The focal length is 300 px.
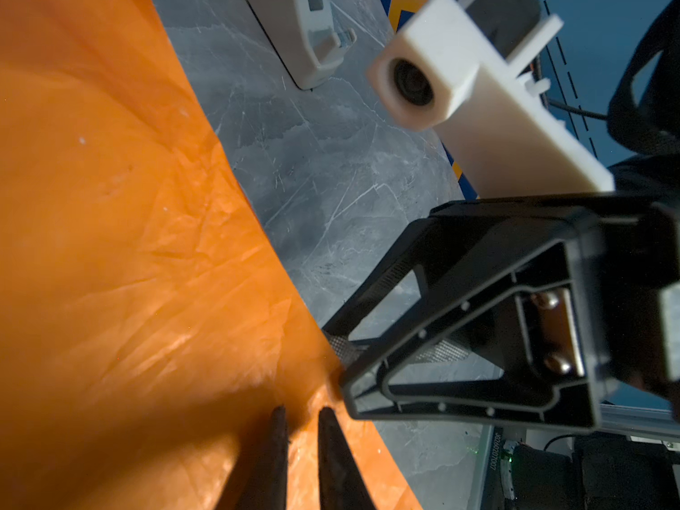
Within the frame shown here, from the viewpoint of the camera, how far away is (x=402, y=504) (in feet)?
0.40

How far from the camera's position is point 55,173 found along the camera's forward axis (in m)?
0.06

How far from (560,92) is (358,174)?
0.35 metres

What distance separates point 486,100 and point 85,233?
0.416 ft

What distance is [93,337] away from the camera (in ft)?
0.21

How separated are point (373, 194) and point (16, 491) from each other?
0.956 ft

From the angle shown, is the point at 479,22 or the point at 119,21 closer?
the point at 119,21

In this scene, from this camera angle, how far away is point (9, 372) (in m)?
0.05

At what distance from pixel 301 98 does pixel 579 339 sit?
0.24m

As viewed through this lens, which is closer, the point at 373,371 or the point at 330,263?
the point at 373,371

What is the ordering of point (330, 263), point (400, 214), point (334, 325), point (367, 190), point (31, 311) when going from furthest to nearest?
point (400, 214) > point (367, 190) > point (330, 263) > point (334, 325) > point (31, 311)

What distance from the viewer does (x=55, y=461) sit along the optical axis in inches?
2.22

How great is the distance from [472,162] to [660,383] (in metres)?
0.09

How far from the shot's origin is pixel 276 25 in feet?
0.76

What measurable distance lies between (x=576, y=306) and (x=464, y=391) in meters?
0.04

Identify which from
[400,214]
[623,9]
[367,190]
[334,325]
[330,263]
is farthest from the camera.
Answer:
[623,9]

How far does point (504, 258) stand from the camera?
10.4cm

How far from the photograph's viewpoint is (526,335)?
0.11 meters

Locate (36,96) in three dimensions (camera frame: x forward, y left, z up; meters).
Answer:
(0.060, 0.068, 0.034)

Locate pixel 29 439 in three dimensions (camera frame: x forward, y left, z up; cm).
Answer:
(5.4, 6.2, -3.5)

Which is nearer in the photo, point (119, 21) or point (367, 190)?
point (119, 21)

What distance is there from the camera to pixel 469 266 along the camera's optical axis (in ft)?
0.36

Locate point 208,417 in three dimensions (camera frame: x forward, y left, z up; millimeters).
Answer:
(80, 36, -42)
